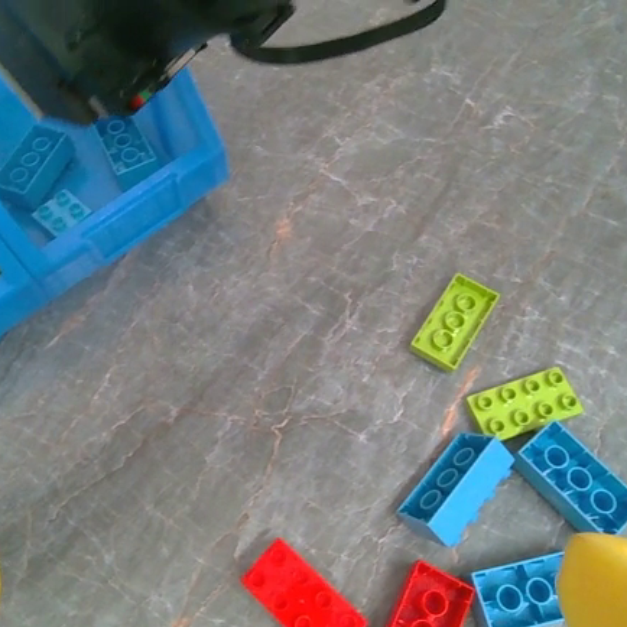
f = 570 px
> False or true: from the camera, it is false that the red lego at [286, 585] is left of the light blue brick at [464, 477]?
False.
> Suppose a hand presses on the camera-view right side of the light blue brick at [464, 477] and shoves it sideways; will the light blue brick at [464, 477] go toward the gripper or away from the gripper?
Toward the gripper.
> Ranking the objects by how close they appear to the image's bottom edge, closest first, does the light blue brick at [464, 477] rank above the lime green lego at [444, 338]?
Yes.
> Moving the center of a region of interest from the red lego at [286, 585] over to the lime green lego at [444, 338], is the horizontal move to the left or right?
Right.
